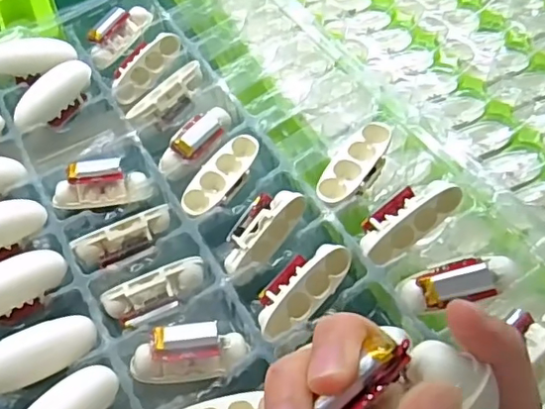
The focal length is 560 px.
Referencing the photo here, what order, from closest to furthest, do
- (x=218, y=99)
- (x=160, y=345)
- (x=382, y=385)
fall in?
(x=382, y=385) < (x=160, y=345) < (x=218, y=99)

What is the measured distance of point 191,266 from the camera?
320 millimetres

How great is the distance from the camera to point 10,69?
15.87 inches

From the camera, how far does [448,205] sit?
327 millimetres

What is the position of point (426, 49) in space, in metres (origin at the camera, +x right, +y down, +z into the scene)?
(0.131, -0.134, 0.489)

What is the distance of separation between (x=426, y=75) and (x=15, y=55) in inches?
12.89

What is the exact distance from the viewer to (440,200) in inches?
12.71

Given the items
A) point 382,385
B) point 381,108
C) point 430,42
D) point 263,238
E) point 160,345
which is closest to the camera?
point 382,385

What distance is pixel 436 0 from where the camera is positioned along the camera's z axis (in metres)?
0.526

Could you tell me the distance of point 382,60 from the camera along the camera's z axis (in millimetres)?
471

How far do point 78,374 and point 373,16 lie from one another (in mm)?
397

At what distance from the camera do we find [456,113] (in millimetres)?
447

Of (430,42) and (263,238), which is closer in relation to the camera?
(263,238)

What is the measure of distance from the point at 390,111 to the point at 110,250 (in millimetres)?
236

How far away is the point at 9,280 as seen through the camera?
304mm

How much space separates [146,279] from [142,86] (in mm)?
169

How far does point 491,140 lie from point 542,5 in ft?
0.653

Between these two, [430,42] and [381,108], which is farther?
[430,42]

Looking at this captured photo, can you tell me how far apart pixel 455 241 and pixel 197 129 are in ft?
0.597

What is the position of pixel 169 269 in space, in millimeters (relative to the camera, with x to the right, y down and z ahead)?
(-59, 37, 317)

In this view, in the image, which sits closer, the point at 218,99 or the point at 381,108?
the point at 218,99

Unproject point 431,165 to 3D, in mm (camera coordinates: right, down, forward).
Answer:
(113, -28, 413)

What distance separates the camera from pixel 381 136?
1.154ft
